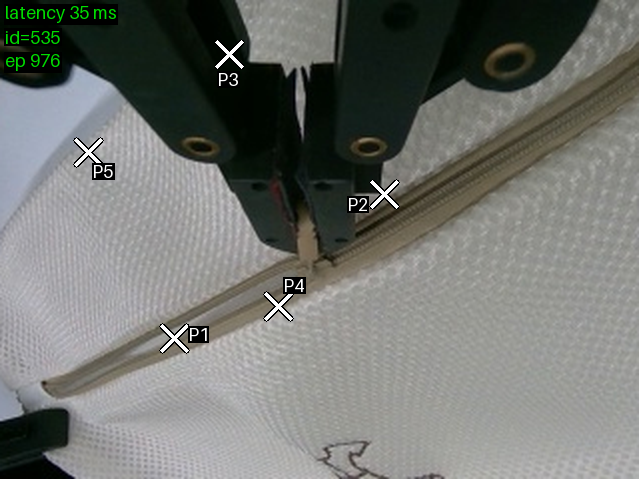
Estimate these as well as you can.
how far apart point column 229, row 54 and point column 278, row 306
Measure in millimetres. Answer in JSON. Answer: {"answer_mm": 88}
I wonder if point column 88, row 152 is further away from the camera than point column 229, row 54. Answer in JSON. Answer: {"answer": true}
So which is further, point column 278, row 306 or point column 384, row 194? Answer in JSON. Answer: {"answer": "point column 278, row 306"}
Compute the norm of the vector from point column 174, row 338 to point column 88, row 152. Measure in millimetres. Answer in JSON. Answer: {"answer_mm": 92}
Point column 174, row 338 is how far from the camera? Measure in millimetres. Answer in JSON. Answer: {"answer_mm": 182}
